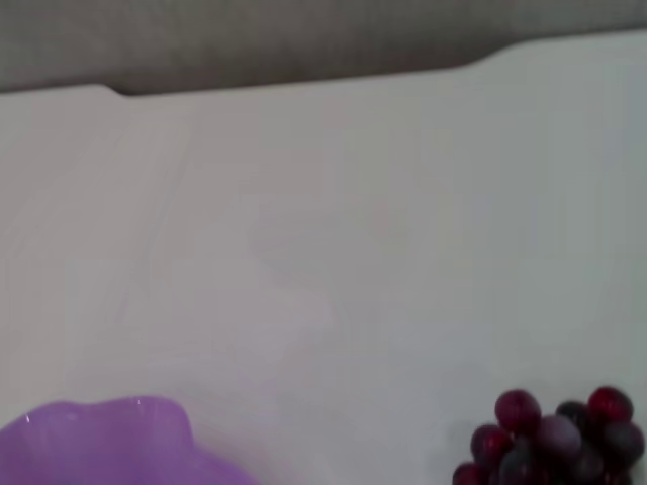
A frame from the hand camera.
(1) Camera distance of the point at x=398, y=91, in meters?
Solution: 0.489m
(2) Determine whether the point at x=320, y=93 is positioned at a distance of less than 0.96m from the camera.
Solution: yes
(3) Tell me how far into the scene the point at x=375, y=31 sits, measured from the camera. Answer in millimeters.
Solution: 515mm
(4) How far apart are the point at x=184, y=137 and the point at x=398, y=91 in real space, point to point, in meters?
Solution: 0.189m
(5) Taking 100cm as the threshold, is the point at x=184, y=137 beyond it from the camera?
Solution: no
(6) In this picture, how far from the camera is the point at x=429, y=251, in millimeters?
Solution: 386mm
